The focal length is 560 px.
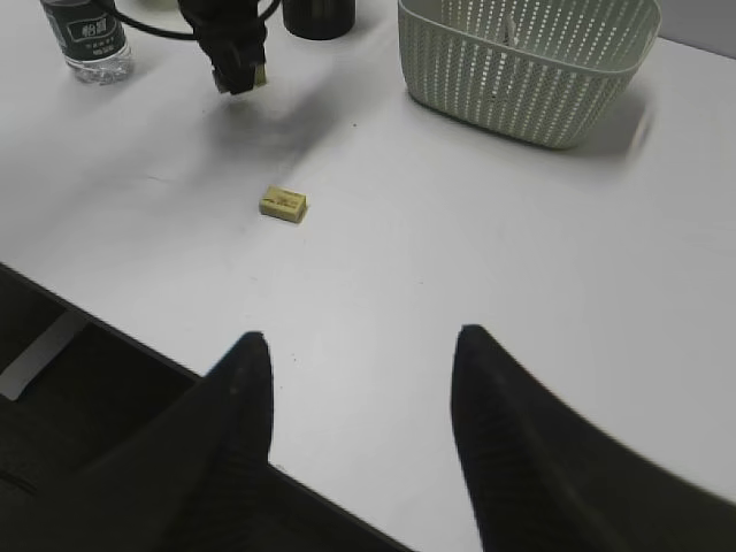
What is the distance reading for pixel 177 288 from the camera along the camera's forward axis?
40.0 cm

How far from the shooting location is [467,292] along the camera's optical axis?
0.402 meters

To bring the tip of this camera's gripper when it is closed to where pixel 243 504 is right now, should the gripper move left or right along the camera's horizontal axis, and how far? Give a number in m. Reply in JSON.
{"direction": "left", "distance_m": 0.020}

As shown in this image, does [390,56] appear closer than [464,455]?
No

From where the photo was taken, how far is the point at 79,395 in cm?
107.1

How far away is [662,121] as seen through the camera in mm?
526

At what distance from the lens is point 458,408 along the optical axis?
11.5 centimetres

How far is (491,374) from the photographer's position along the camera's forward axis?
0.316 feet

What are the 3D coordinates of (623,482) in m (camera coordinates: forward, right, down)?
(0.067, 0.030, 0.027)

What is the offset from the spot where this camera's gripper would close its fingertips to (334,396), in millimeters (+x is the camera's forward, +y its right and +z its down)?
(232, -21, 63)

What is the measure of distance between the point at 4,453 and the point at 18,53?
764 millimetres

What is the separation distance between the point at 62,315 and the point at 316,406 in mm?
1001

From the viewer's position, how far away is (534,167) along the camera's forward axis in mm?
485

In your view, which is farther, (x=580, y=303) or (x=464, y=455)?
(x=580, y=303)

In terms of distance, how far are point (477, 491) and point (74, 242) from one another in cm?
40.2

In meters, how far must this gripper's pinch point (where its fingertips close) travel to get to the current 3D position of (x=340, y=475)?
0.228

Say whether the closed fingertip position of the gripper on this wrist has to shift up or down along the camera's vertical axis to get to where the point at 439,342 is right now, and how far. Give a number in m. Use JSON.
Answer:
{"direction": "down", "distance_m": 0.033}

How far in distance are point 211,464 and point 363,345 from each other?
0.300 metres

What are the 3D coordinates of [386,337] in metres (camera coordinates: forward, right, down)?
(0.379, 0.011, 0.056)

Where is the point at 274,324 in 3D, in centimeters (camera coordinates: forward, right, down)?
(38.3, -6.5, 4.8)

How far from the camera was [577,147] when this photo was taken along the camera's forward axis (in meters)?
0.502

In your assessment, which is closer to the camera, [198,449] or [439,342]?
[198,449]

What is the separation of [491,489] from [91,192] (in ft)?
1.447

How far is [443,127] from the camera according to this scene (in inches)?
20.26

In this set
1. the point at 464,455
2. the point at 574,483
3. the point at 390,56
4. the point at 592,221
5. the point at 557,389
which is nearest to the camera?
the point at 574,483

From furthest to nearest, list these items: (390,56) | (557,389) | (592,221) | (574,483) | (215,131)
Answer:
(390,56), (215,131), (592,221), (557,389), (574,483)

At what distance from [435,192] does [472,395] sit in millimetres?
368
